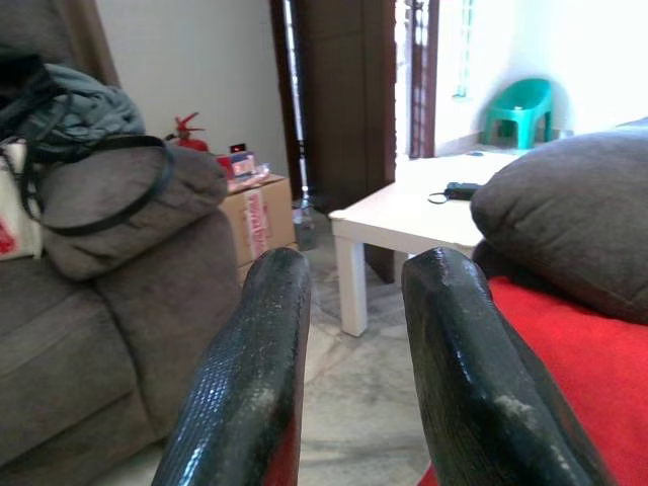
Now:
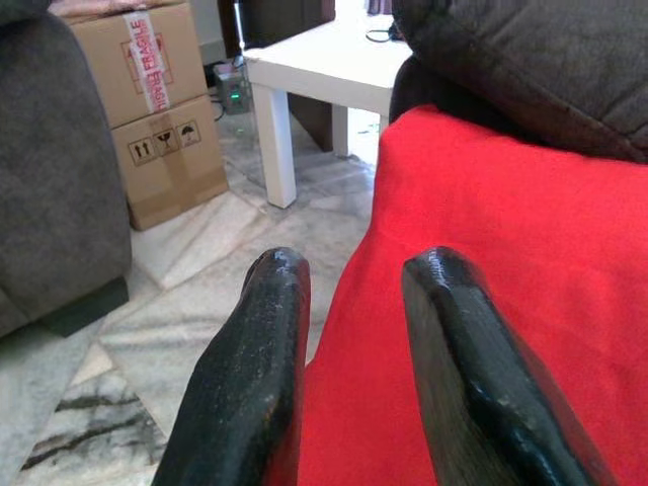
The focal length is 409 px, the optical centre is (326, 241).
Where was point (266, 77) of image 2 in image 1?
[349, 232]
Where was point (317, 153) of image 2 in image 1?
[380, 285]
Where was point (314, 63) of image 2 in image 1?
[389, 222]
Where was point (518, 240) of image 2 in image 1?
[588, 382]
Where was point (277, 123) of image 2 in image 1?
[355, 266]
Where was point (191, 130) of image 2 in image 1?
hidden
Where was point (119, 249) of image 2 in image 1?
hidden
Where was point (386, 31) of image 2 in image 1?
[443, 194]
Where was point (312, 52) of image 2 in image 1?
[385, 212]
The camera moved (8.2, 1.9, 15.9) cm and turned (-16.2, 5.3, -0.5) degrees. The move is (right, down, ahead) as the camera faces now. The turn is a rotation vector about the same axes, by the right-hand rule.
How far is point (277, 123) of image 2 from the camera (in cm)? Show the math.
Same point in image 1: (355, 266)
Lens distortion: small
With the camera's turn undone = (355, 266) rotated by (16.2, -5.3, 0.5) degrees = (317, 149)
Shift in x = 317 − 277 = 40 px
Pixels from centre = 317 − 326 = -9 px
Depth = (focal length × move right − pixels from centre × move ahead) / shift = (409 × 8.2 − (-9) × 15.9) / 40 = (3353.8 − (-143.1)) / 40 = 3496.9 / 40 = 87.4 cm
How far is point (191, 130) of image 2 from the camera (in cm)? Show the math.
Same point in image 1: hidden, so can't triangulate
Depth ≈ 92.4 cm
